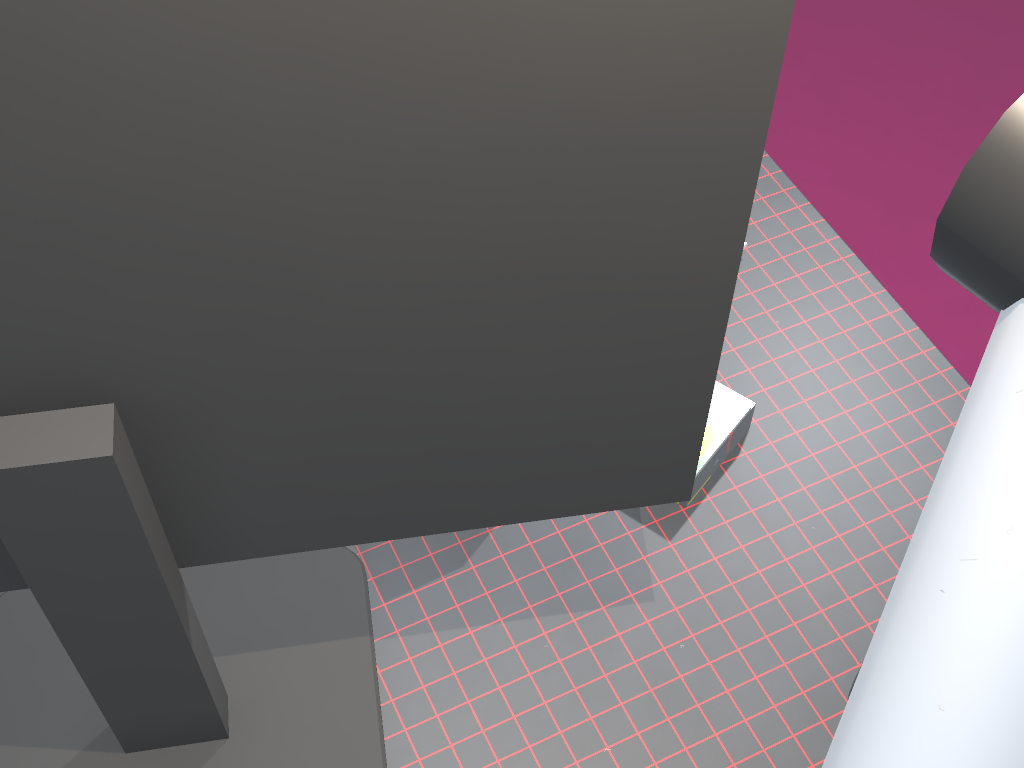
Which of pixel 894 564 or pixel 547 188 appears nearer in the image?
pixel 547 188

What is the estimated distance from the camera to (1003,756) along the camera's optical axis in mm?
326

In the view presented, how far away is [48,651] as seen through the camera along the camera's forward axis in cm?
74.5

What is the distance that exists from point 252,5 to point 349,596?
1.471ft

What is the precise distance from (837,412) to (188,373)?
0.488 meters

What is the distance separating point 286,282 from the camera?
479 mm

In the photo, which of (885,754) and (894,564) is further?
(894,564)

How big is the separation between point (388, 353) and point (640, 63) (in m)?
0.160

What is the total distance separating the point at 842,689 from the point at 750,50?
437 mm

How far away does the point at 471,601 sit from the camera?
2.549 ft

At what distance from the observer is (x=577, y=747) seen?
72.3 cm

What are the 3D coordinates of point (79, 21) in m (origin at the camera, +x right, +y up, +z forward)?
(-0.124, 0.104, 0.380)

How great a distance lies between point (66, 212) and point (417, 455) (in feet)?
0.649

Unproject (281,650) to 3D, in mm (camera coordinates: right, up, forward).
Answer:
(-130, -150, 746)

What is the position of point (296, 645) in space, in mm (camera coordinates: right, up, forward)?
(-122, -148, 748)

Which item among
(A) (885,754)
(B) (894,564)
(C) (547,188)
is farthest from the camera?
(B) (894,564)

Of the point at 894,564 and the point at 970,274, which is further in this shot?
the point at 894,564

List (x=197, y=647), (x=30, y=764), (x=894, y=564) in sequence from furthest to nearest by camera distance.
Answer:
(x=894, y=564) > (x=30, y=764) > (x=197, y=647)

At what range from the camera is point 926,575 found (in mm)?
343

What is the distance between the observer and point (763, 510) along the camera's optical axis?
81.7 cm

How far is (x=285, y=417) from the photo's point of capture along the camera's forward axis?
1.779 feet

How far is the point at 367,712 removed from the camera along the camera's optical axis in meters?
0.724

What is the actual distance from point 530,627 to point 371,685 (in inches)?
3.87
